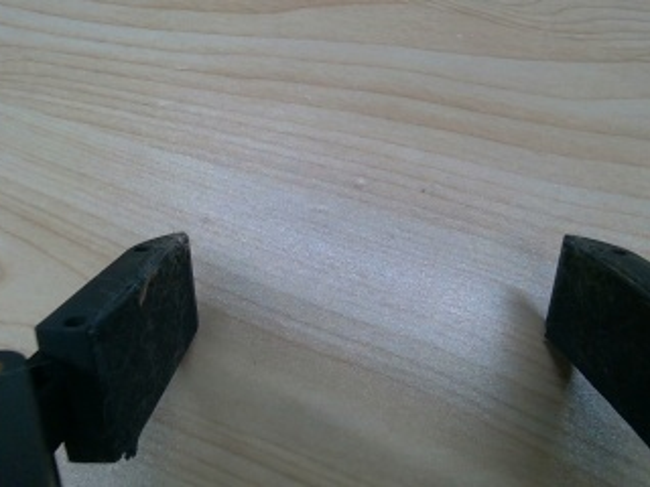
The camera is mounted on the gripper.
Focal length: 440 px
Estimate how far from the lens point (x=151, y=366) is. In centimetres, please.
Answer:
7.5
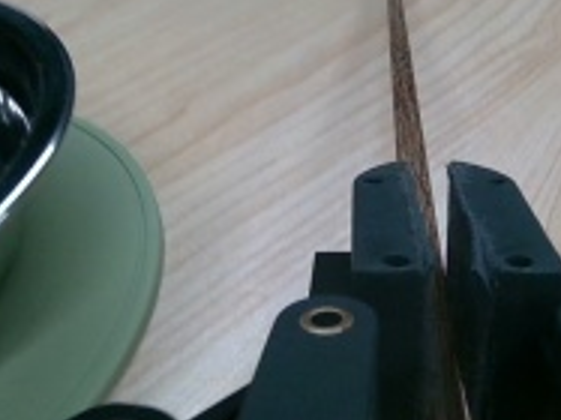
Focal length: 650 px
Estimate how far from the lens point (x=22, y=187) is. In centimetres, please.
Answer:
13.3
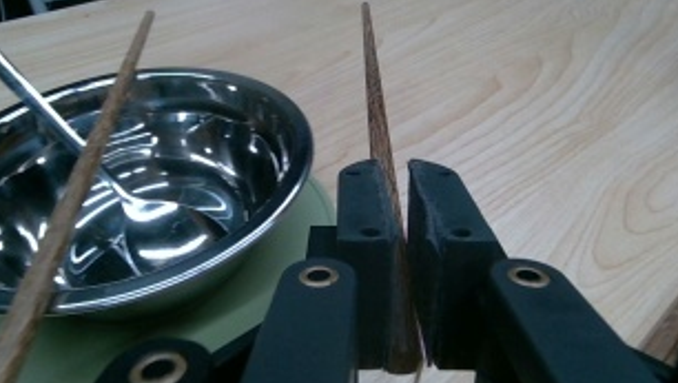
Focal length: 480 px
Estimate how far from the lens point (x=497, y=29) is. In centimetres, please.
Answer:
38.4
